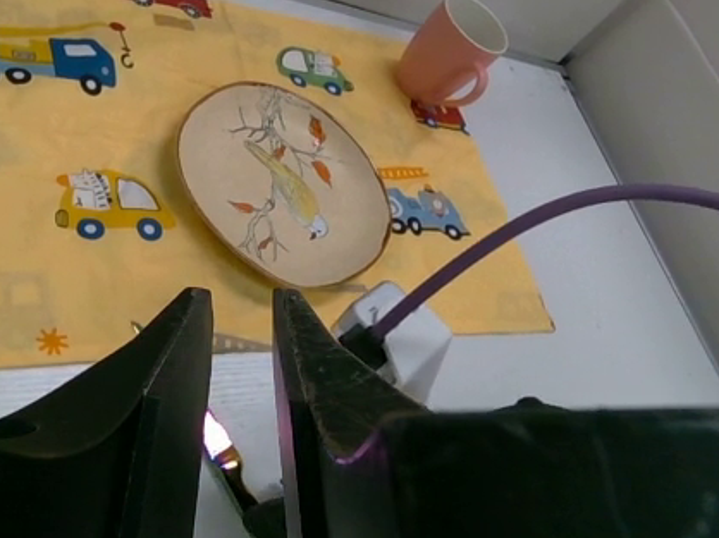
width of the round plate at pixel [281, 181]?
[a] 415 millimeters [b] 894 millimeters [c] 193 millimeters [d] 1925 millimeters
[c] 193 millimeters

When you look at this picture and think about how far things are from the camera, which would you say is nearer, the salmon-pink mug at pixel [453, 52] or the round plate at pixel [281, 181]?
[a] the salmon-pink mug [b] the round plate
[b] the round plate

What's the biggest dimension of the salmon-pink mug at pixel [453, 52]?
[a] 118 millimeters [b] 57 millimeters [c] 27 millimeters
[a] 118 millimeters

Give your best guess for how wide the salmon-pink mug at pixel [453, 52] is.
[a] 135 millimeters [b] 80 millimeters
[b] 80 millimeters

